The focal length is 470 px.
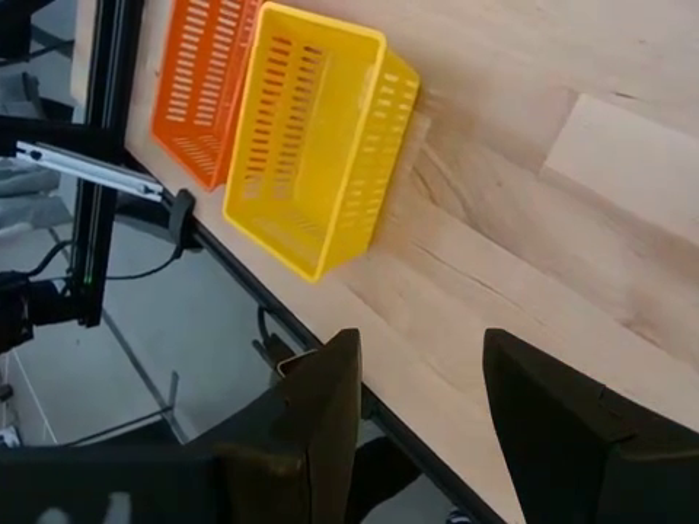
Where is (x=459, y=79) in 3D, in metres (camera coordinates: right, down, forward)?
(0.067, -0.110, 0.281)

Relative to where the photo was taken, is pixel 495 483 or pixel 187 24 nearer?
pixel 495 483

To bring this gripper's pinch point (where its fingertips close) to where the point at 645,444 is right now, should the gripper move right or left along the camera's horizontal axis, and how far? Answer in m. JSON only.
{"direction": "right", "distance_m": 0.018}

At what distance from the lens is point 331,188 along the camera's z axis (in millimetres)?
363

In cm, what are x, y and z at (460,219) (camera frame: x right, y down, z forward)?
(7.0, -2.7, 29.0)

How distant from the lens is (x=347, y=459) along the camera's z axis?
0.082 m

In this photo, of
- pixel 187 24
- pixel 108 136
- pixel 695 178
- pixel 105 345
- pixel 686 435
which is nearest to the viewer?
pixel 686 435

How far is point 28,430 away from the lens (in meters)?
4.293

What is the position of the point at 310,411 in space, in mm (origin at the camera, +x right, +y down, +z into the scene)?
(-5, 21, 67)

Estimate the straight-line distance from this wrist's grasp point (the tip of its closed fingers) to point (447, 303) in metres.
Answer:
0.200

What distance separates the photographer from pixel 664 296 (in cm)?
21.7

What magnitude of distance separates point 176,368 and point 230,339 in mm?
523

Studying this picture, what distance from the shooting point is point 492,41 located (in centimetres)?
26.4

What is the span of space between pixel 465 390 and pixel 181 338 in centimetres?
213.3

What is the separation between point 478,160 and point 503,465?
0.618 feet

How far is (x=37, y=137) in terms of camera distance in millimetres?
537

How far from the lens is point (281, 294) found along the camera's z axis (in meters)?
0.419

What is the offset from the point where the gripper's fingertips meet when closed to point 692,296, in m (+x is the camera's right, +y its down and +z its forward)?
(0.142, -0.004, 0.101)

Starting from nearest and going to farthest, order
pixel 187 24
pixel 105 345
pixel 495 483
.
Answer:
pixel 495 483
pixel 187 24
pixel 105 345

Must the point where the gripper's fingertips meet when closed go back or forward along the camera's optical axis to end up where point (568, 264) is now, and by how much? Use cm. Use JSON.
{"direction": "forward", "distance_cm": 13.9}

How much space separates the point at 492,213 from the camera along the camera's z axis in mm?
275

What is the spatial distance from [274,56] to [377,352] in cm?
22.1

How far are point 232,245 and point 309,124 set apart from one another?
15.6cm

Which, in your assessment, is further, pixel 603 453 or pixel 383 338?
pixel 383 338

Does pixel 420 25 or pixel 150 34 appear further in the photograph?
pixel 150 34

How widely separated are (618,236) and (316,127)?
228mm

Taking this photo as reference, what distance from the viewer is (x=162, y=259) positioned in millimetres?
2260
